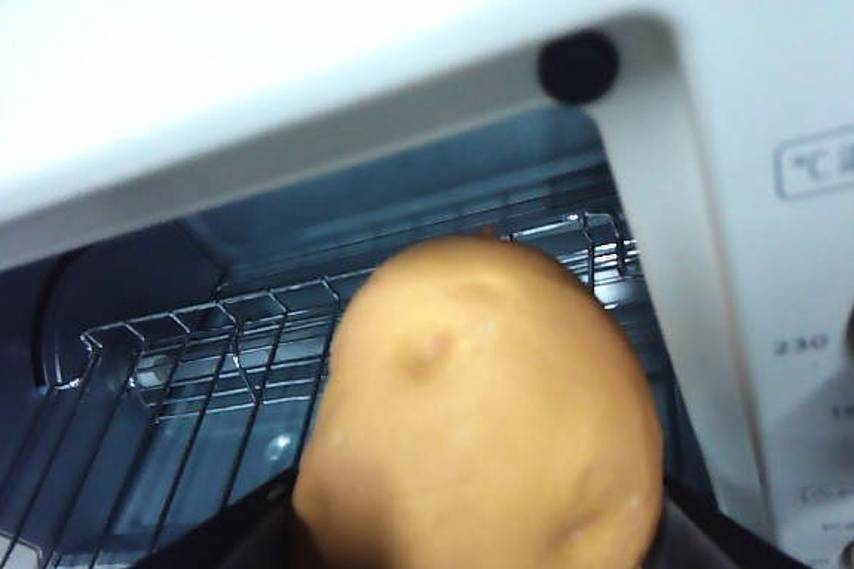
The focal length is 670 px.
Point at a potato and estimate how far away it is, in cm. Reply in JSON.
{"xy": [477, 493], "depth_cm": 9.0}
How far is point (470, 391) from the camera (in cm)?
9.1
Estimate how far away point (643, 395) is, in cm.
10.4
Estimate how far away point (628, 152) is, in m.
0.066
